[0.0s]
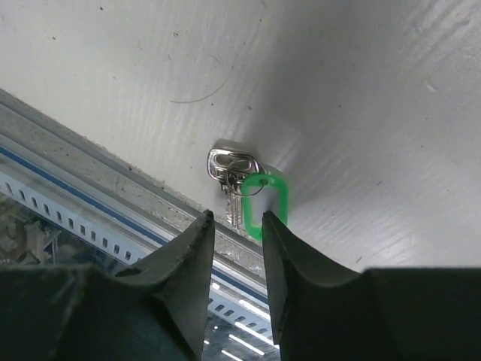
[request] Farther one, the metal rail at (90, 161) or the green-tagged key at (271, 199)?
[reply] metal rail
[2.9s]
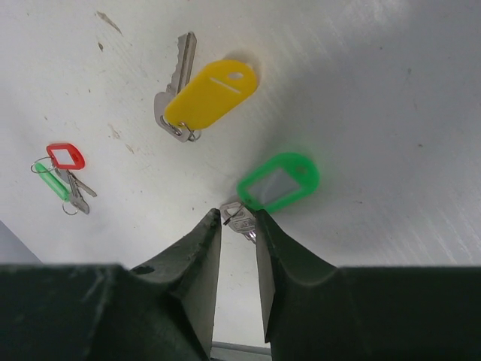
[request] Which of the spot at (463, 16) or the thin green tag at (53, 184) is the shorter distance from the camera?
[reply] spot at (463, 16)
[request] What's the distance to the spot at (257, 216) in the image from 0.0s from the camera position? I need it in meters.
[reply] 0.153
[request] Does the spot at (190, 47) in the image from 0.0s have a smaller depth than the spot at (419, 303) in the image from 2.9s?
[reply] nope
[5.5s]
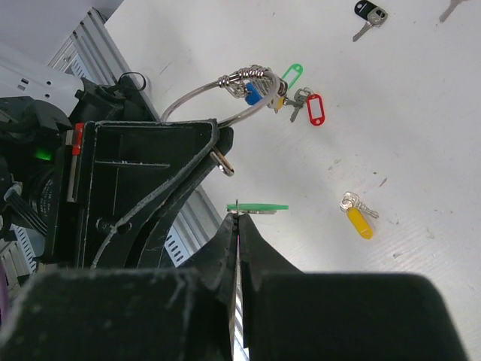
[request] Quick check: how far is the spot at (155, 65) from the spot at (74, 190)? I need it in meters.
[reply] 0.468
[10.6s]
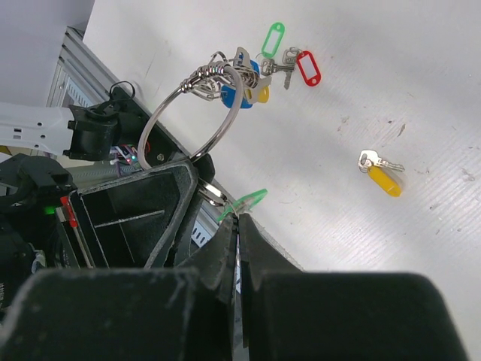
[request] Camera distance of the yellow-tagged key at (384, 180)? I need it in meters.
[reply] 0.356
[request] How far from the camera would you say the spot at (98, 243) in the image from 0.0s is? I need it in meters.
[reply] 0.245
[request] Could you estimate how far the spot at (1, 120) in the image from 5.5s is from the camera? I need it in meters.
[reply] 0.240
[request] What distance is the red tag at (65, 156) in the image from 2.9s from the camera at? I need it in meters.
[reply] 0.234
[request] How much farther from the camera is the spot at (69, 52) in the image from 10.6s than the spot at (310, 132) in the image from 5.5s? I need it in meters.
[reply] 0.218
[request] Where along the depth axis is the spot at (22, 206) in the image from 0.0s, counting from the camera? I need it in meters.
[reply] 0.248
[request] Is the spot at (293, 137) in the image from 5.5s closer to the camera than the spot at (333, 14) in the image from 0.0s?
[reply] nope
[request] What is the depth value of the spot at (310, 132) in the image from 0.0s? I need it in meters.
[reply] 0.113
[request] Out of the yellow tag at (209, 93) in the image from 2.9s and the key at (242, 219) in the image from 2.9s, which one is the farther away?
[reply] key
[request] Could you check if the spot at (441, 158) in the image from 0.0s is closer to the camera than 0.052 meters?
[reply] nope
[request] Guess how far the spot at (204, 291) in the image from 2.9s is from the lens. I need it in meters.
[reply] 0.085
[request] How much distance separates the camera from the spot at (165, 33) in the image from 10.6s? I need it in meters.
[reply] 0.508
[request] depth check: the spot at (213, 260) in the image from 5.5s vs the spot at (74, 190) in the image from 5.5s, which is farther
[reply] spot at (74, 190) in the image from 5.5s
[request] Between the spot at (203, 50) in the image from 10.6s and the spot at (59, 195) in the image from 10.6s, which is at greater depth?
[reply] spot at (203, 50) in the image from 10.6s
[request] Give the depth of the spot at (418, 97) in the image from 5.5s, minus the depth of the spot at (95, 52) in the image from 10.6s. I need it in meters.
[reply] -0.226
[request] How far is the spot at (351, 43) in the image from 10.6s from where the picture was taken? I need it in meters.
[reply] 0.360
